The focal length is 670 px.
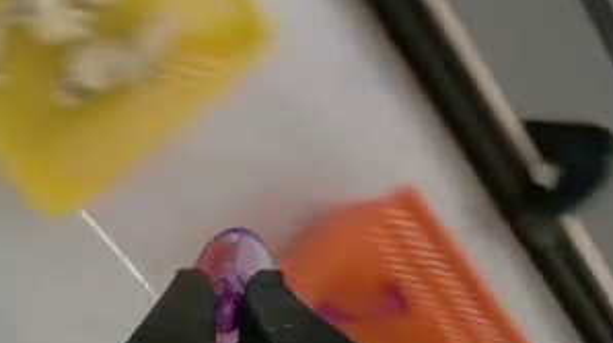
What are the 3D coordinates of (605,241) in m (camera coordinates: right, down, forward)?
(0.661, 0.161, 1.653)

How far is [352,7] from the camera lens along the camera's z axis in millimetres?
354

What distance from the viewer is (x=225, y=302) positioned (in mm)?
97

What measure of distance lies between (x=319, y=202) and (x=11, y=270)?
0.516ft

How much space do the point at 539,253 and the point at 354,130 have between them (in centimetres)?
14.7

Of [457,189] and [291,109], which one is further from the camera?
[457,189]

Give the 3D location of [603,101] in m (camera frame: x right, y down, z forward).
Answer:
(0.652, -0.154, 1.656)

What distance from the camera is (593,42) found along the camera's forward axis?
1.629m

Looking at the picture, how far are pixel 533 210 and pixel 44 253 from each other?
0.269 meters

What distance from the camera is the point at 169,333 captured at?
0.263 ft

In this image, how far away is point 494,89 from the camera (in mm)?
399

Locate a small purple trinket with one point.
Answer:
(231, 259)

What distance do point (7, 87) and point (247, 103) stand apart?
114 millimetres

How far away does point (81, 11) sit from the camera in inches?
10.50

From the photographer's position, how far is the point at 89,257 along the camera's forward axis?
28.8 centimetres

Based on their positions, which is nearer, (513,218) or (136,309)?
(136,309)

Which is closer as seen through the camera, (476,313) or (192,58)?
(192,58)

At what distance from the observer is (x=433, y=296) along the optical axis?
1.204ft

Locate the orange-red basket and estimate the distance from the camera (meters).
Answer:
(426,315), 0.382 meters
